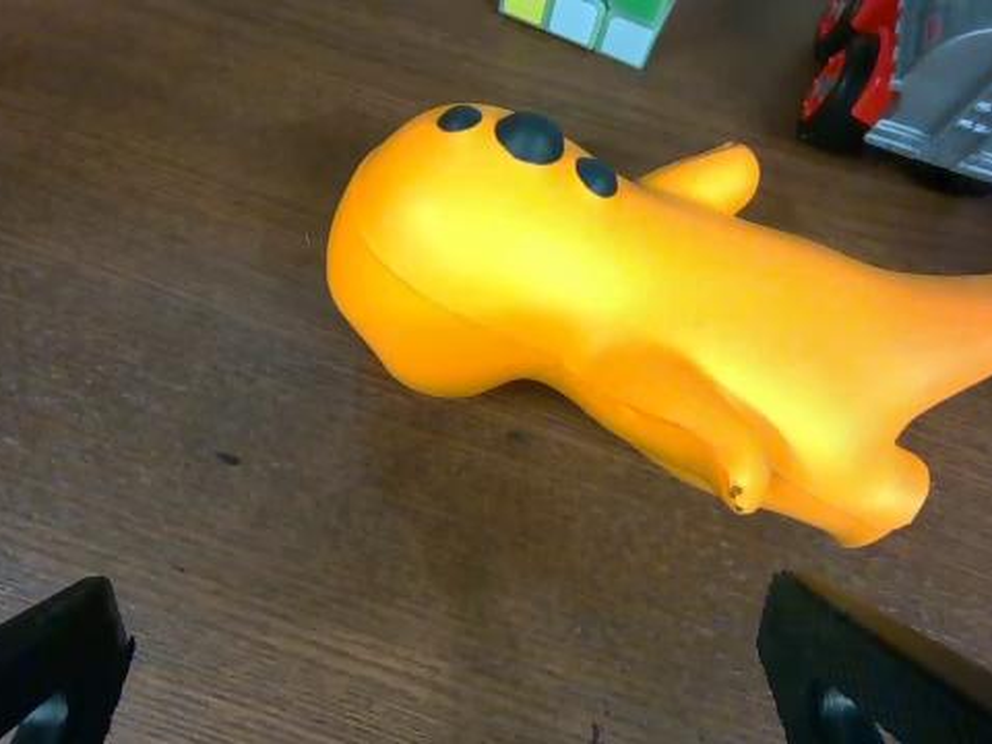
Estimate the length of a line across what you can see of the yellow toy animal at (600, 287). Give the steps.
Actual span ≈ 12.9 cm
Edge pixels: (340, 208), (953, 394)
Span in the image = sqrt((953 - 340)^2 + (394 - 208)^2) = 641 px
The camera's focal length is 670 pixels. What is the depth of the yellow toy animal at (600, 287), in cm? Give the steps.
Distance = focal length * actual span / span in the image = 670 * 12.9 / 641 = 13.5 cm
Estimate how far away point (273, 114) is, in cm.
21.7
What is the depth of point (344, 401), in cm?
18.0
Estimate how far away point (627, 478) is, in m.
0.18
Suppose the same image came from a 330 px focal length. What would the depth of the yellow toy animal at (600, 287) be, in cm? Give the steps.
Distance = focal length * actual span / span in the image = 330 * 12.9 / 641 = 6.6 cm
